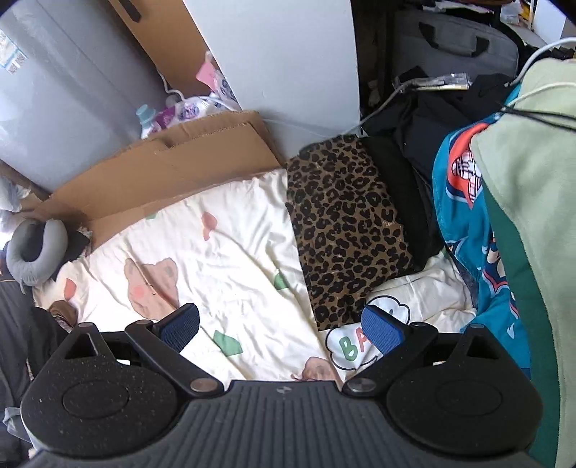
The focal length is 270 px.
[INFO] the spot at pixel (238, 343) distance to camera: 54 cm
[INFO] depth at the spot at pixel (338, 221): 49 cm
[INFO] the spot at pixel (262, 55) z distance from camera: 37 cm
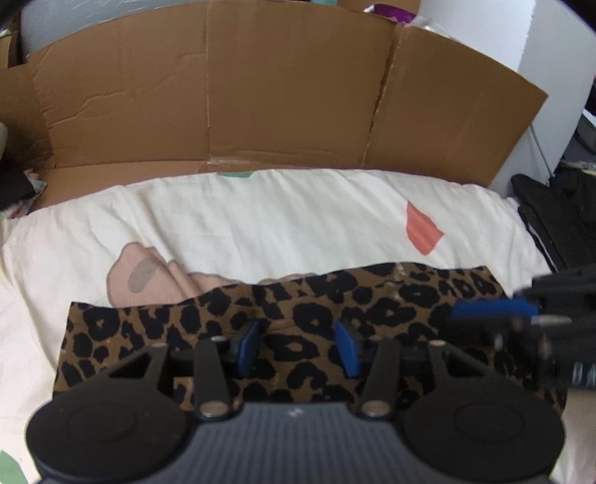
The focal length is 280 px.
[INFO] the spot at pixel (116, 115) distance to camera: 28 cm
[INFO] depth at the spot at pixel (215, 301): 17 cm
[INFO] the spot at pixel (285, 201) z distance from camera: 27 cm
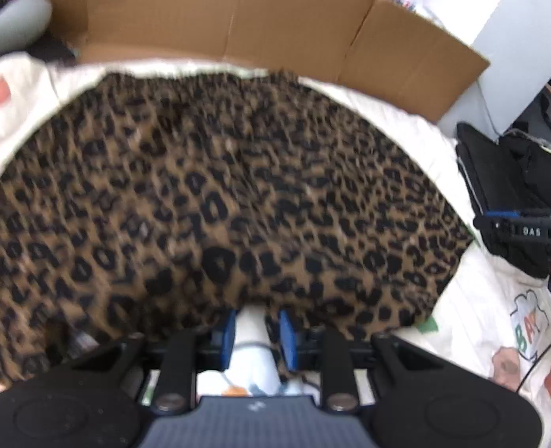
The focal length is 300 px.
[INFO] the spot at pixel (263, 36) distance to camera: 43 cm
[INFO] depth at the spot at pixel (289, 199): 29 cm
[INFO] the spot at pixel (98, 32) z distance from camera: 41 cm
